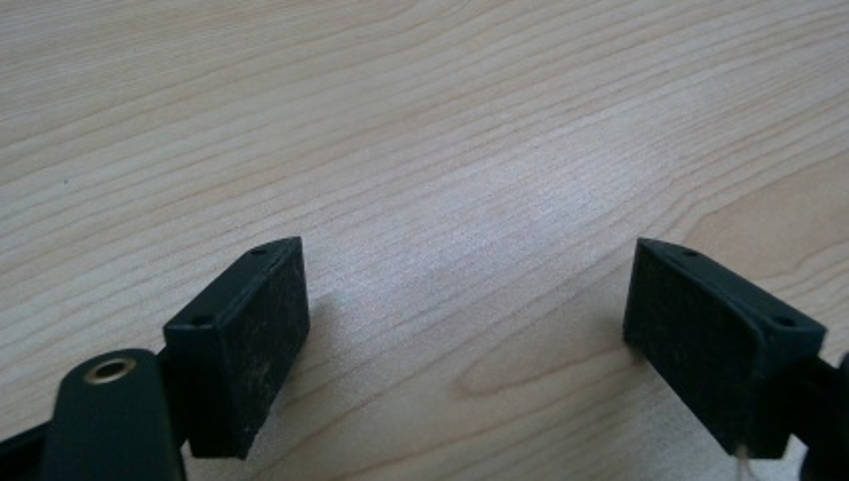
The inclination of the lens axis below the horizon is 62°.
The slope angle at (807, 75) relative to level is 0°.
